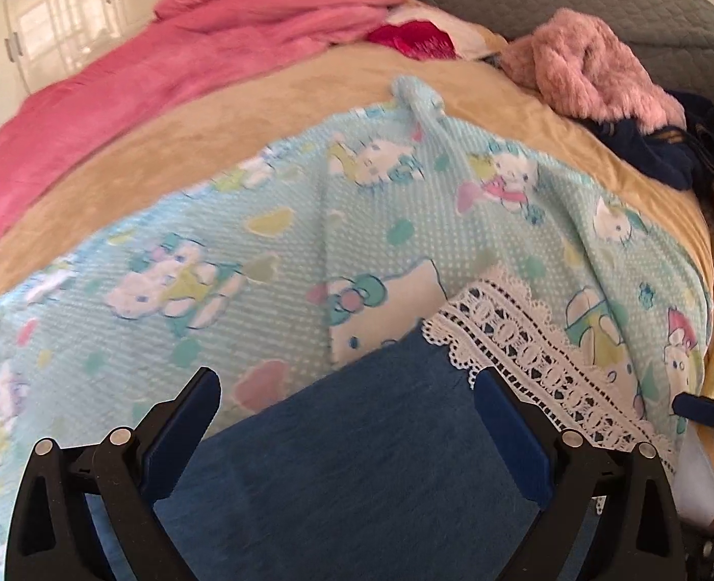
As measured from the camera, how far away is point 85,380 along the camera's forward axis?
0.160m

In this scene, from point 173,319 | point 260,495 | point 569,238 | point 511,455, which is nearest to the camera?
point 511,455

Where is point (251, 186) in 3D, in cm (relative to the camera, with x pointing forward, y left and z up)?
(27.2, 9.9, 9.7)

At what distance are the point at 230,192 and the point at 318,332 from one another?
0.170 meters

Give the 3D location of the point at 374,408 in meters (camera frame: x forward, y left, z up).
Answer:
(0.151, -0.009, -0.060)

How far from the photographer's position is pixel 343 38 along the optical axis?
26.19 inches

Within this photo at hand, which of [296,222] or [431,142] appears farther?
[431,142]

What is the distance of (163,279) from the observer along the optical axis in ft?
0.703

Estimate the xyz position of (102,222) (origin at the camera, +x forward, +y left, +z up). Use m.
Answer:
(0.259, 0.282, 0.075)

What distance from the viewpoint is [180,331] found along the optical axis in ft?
0.622

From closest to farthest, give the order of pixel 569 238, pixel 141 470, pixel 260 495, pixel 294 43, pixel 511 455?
pixel 141 470 → pixel 511 455 → pixel 260 495 → pixel 569 238 → pixel 294 43

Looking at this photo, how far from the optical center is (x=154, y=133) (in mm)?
388

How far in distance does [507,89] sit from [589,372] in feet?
1.935

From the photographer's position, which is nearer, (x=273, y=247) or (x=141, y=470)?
(x=141, y=470)

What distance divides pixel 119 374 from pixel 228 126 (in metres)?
0.353

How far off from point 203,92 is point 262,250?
506 mm

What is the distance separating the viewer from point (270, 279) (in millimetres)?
215

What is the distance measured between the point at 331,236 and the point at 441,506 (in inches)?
7.45

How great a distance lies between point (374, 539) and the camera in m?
0.111

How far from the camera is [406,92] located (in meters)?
0.360

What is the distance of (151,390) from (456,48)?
90.2 cm

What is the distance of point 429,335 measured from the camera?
170 mm

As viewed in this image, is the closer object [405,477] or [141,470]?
[141,470]
